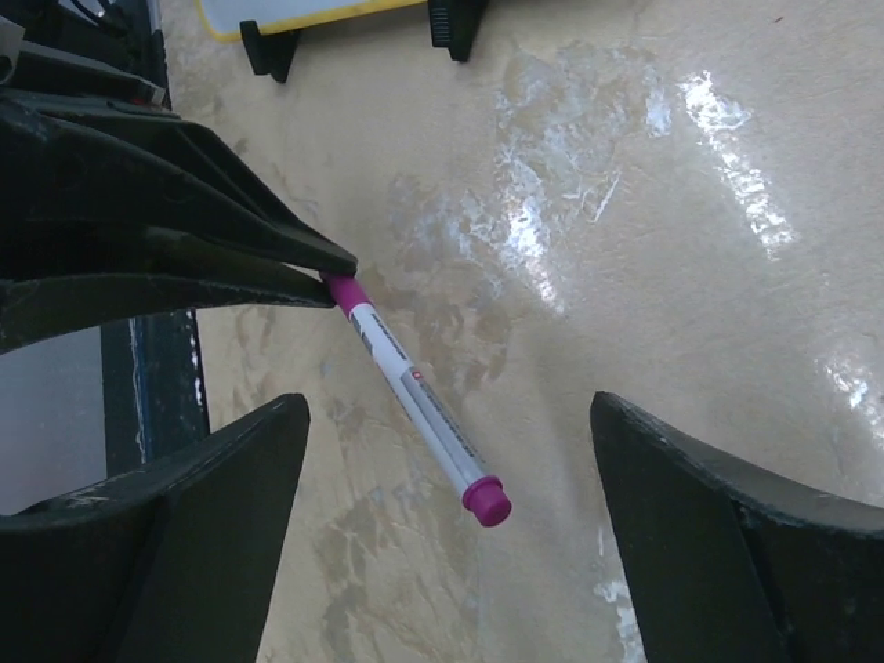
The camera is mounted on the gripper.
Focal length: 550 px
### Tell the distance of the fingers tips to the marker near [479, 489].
I estimate 28 millimeters.

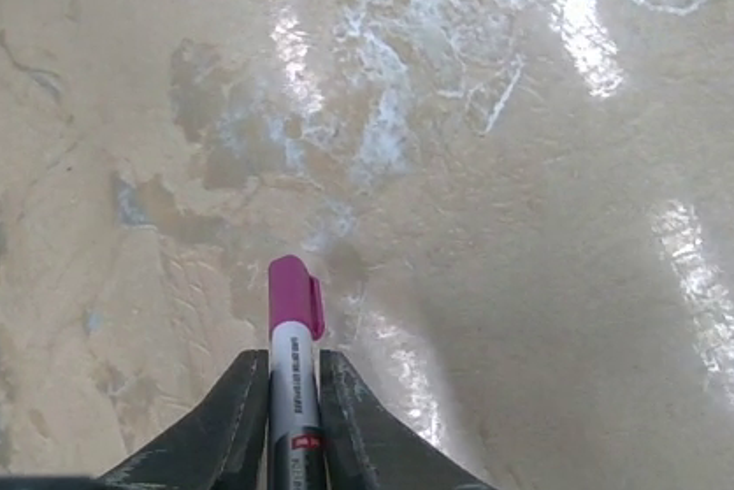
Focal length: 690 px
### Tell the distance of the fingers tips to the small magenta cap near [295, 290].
I estimate 36 millimeters.

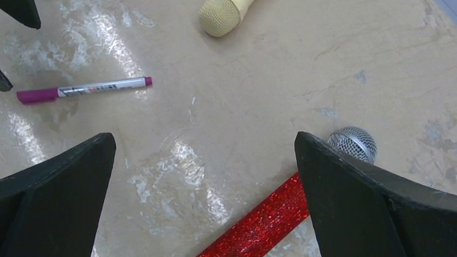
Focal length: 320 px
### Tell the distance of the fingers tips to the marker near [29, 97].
I estimate 259 millimeters.

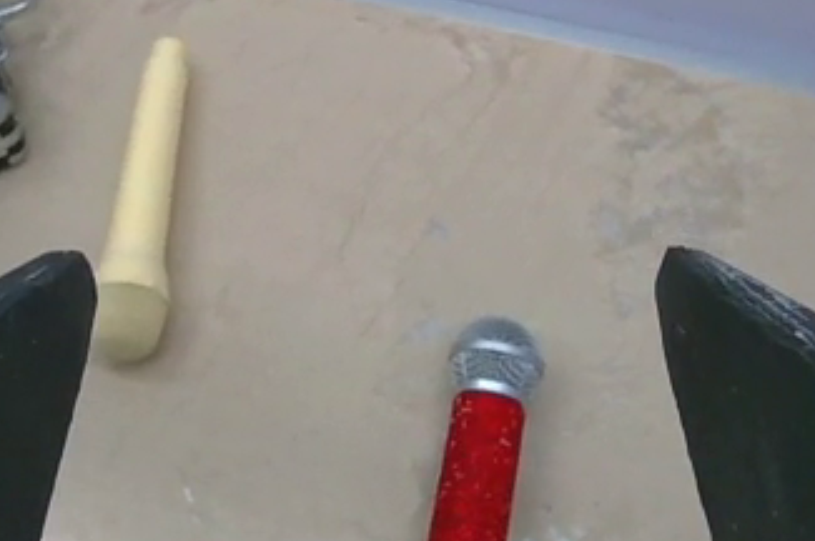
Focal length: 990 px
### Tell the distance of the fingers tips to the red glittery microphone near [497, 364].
I estimate 384 millimeters.

